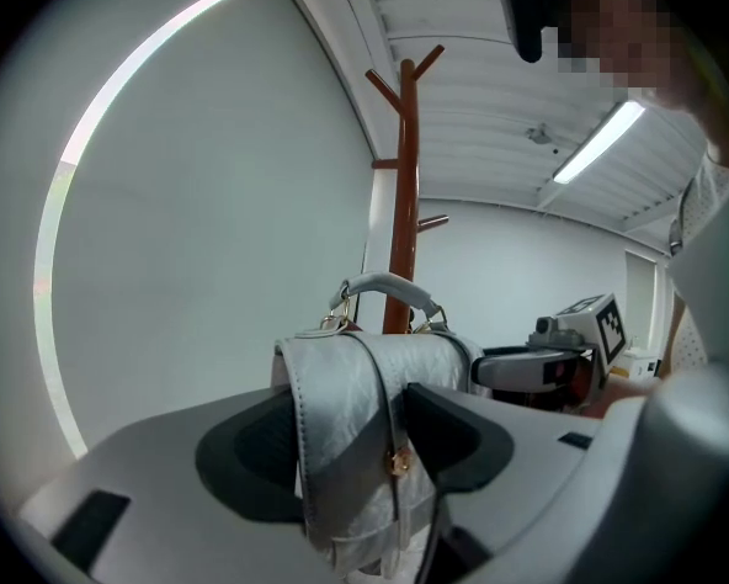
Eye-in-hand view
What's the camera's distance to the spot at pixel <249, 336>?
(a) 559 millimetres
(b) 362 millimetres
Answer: (a) 559 millimetres
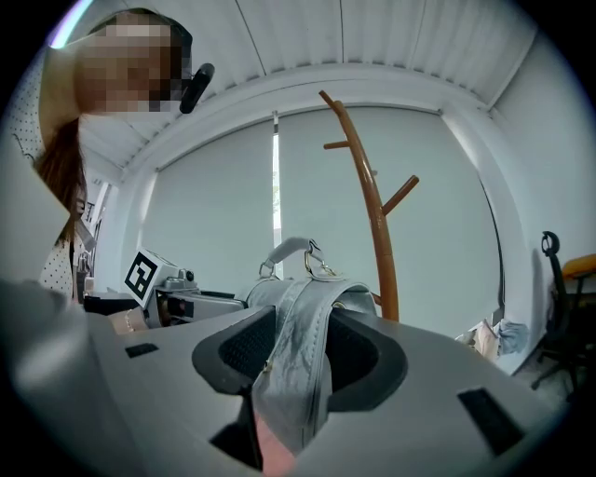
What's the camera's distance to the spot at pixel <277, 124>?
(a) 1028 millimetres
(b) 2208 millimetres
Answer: (a) 1028 millimetres
